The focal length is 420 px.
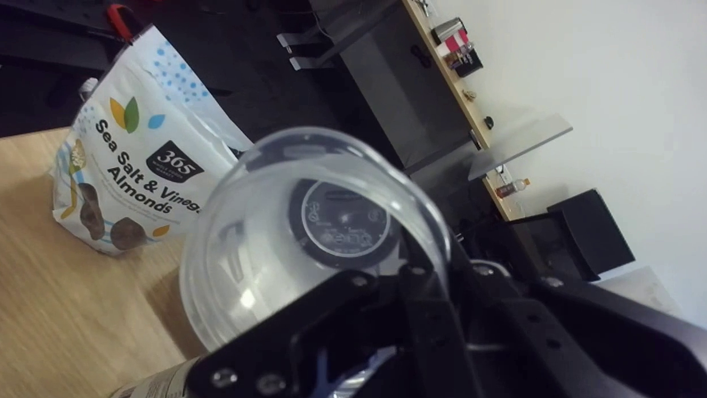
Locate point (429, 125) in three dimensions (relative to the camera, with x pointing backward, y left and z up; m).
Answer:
(-3.796, -0.693, 0.667)

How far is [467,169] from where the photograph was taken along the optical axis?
12.179ft

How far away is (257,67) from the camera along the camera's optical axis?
2.773 meters

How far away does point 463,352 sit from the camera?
84 mm

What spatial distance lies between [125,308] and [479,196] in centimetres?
359.7

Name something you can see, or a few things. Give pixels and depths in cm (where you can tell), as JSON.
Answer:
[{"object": "almond bag", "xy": [140, 157], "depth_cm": 30.6}, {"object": "clear bowl", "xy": [262, 241]}]

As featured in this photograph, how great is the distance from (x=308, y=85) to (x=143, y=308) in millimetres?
3076

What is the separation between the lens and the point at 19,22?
0.370 m

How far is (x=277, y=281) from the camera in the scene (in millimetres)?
178

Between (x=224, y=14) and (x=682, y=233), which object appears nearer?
(x=224, y=14)

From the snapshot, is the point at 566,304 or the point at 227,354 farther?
the point at 566,304

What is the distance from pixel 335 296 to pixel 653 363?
0.253 ft

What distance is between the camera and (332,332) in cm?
10.5

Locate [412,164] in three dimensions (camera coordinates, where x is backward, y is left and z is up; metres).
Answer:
(-3.939, -0.558, 0.327)

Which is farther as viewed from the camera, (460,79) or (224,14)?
(460,79)

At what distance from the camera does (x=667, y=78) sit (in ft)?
9.880

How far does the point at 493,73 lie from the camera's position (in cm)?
344.1

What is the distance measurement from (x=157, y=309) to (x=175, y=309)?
19mm
